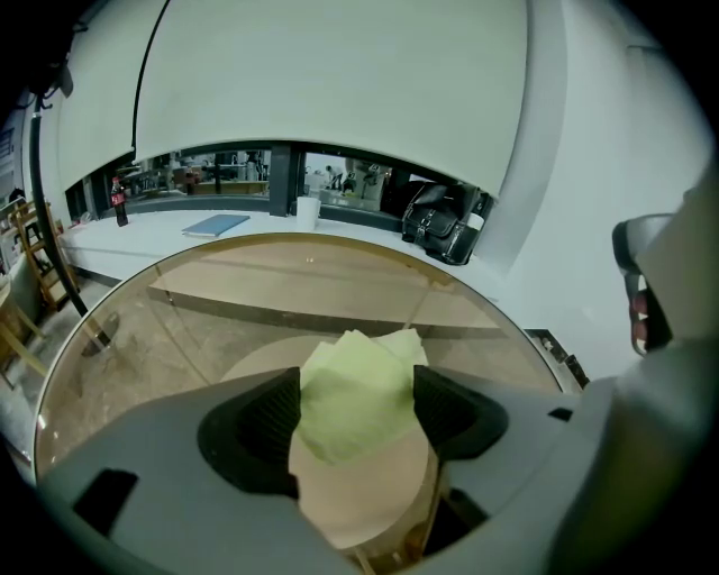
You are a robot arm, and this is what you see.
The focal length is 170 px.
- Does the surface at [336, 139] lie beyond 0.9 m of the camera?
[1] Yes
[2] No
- 2
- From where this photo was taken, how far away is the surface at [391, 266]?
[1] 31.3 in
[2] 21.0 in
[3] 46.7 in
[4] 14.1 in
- 4
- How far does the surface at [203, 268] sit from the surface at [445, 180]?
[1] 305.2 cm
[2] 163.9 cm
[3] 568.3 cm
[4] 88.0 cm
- 4
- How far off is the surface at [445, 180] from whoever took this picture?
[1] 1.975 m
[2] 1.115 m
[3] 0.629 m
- 3
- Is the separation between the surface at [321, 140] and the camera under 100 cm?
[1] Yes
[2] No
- 1
